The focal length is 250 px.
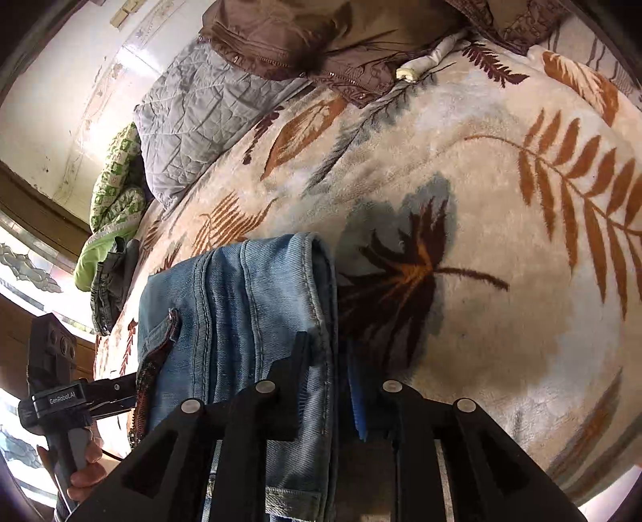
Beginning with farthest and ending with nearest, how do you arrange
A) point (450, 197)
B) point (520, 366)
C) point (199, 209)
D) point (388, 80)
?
point (199, 209) → point (388, 80) → point (450, 197) → point (520, 366)

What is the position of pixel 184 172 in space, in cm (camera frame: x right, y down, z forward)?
(-31.2, -22.6, 44.7)

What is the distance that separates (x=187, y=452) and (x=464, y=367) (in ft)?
0.37

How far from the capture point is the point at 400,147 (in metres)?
0.18

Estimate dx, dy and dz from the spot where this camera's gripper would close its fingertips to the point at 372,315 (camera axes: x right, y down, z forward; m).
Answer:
(0.024, -0.015, 0.004)

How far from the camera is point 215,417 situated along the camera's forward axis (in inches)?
2.59

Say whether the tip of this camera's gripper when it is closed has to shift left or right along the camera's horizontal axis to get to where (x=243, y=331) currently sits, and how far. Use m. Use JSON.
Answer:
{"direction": "left", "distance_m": 0.048}

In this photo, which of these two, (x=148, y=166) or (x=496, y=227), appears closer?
(x=496, y=227)

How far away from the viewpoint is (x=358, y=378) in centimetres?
8.2

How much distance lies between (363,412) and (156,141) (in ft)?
2.10

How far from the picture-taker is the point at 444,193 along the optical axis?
140mm

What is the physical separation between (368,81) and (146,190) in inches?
29.39

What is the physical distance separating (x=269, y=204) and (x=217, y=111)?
11.17 inches

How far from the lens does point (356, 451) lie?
0.10m

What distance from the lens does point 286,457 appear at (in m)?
0.10

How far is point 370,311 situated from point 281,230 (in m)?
0.10

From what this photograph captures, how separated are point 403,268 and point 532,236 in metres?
0.08

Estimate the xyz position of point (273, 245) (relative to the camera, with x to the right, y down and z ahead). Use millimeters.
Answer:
(-30, -17, 139)

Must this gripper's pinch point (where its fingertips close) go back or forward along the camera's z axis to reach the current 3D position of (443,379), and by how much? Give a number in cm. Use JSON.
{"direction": "back", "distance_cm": 3.1}

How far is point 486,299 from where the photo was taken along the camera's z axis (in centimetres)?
10.2

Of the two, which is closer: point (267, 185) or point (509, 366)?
point (509, 366)

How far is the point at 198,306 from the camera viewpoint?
0.15 meters

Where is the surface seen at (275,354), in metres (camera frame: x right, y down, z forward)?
(-0.027, 0.041, 0.123)

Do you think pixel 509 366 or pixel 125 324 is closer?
pixel 509 366

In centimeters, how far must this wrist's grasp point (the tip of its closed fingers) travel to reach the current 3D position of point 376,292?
3.9

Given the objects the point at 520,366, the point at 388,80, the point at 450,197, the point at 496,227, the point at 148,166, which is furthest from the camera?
the point at 148,166

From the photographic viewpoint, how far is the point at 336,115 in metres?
0.27
